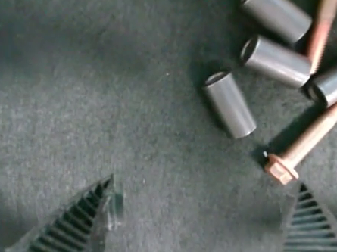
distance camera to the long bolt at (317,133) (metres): 0.187
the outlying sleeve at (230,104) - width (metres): 0.016
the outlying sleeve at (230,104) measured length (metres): 0.036
